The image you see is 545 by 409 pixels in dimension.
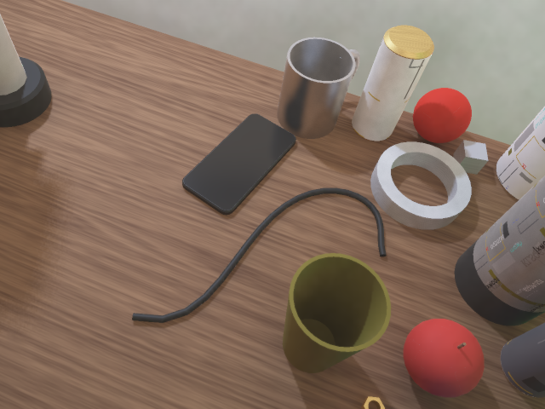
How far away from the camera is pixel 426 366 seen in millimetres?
370

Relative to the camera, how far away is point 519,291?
39.8 centimetres

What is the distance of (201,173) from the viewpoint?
0.497 meters

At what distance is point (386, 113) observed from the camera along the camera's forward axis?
520 millimetres

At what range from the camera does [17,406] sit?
1.169 feet

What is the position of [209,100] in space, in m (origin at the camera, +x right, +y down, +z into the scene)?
(-0.082, -0.135, 0.572)

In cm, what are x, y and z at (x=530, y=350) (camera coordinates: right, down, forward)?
(21.7, 12.3, 38.6)

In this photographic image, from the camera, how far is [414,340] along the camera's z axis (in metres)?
0.385

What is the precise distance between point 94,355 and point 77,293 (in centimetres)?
6.3

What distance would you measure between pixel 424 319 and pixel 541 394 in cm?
11.0

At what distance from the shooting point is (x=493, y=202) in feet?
1.753

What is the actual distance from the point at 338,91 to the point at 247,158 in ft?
0.415

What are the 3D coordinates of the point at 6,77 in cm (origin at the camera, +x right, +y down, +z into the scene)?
(-29.3, -14.0, 47.7)

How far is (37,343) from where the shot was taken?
38.4cm

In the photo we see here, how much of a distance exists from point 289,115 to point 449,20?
1.413 feet

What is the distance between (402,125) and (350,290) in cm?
30.0

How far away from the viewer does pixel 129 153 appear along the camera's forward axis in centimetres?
51.0
